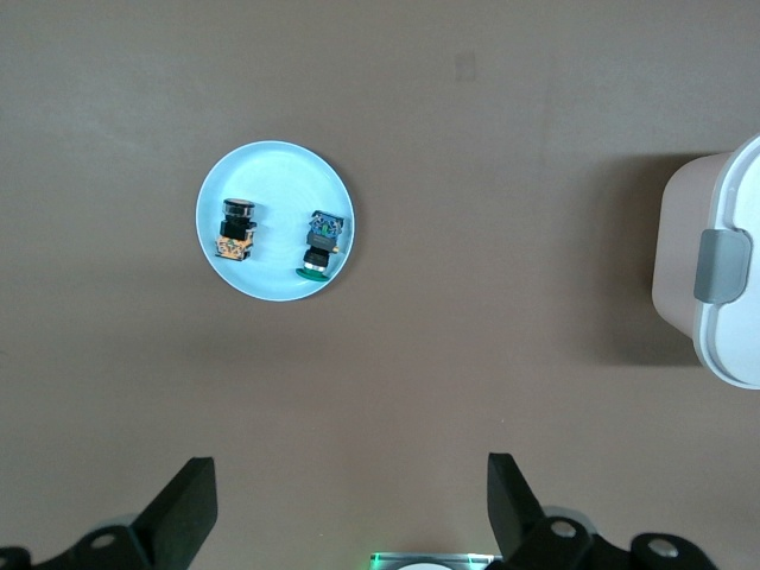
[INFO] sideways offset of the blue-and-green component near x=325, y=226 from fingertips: left 56 mm
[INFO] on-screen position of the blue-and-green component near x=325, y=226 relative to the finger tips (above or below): above
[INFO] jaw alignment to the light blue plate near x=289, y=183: left 101 mm, up 153 mm
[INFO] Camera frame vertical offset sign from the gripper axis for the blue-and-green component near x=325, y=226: up
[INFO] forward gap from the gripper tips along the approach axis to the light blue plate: 388 mm
